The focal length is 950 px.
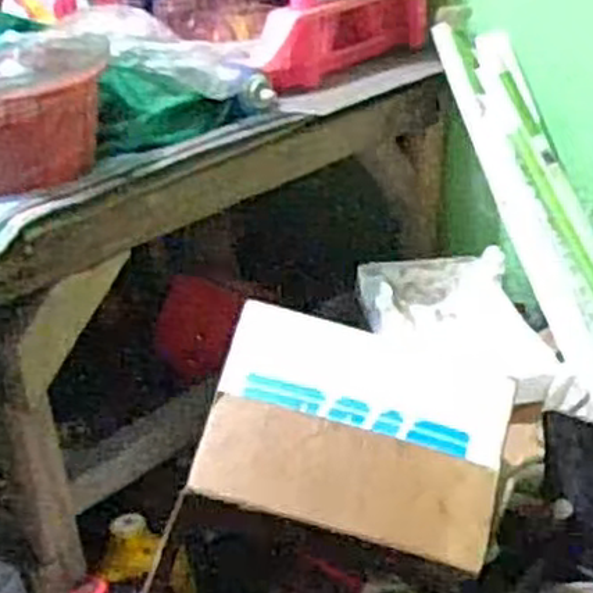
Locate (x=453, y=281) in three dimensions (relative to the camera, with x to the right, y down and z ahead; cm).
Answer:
(20.8, -2.0, 124.0)

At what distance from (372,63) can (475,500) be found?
1.971 ft

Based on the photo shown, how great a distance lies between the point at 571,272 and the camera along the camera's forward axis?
43.98 inches

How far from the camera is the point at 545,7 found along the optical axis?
3.872 feet

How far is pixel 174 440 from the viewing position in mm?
1089

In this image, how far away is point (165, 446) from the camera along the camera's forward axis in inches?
42.69

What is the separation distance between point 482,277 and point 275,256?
0.277 meters

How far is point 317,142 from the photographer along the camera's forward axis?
1.124 metres

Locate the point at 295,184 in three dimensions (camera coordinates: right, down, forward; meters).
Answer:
(-0.001, -0.137, 1.163)

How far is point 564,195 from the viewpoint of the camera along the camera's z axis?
1.126 metres

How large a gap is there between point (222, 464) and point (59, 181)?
0.998ft

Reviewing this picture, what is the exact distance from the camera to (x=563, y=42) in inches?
46.66

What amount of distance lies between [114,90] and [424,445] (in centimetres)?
45.0

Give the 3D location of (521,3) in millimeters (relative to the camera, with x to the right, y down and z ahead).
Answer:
(284, -368, 1189)

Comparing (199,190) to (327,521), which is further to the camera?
(199,190)

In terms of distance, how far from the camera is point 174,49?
3.093ft

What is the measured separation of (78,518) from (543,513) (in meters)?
0.480

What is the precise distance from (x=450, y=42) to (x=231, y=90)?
31.0 centimetres

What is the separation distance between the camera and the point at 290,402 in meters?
0.845
